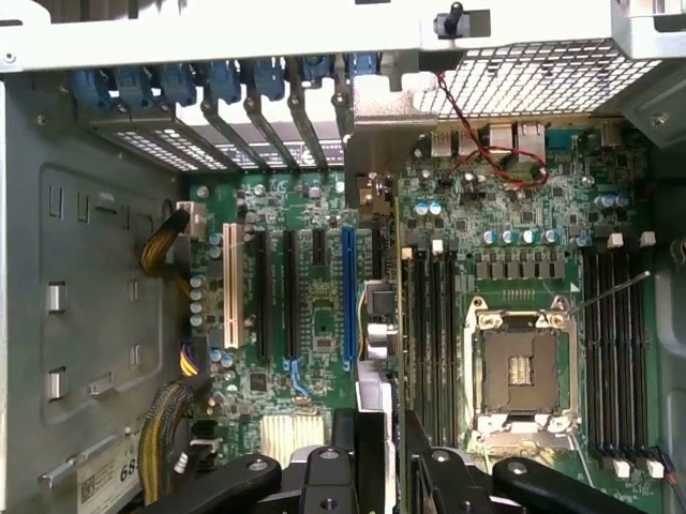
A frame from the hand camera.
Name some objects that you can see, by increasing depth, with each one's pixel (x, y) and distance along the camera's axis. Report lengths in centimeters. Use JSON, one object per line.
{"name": "blue plastic clip", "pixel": [360, 63], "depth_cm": 17.6}
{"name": "blue plastic clip", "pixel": [268, 74], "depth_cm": 17.9}
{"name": "blue plastic clip", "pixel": [223, 78], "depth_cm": 18.0}
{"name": "blue plastic clip", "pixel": [177, 82], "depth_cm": 18.2}
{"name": "blue plastic clip", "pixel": [133, 84], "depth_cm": 18.2}
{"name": "blue plastic clip", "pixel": [314, 69], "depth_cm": 18.3}
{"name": "blue plastic clip", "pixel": [89, 88], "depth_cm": 18.4}
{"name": "black yellow cable bundle", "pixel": [153, 254], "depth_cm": 23.9}
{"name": "black memory slot", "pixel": [622, 342], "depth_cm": 28.0}
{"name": "black memory slot", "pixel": [637, 292], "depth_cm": 28.1}
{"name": "black memory slot", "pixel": [608, 352], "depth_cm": 28.1}
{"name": "black memory slot", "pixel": [590, 261], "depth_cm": 28.3}
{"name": "black memory slot", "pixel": [435, 327], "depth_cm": 29.0}
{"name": "black expansion slot", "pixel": [318, 235], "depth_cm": 29.5}
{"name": "blue expansion slot", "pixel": [348, 246], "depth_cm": 29.7}
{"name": "black memory slot", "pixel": [291, 299], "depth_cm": 29.7}
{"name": "black memory slot", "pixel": [263, 275], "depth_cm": 29.9}
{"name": "green computer motherboard", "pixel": [283, 265], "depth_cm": 30.2}

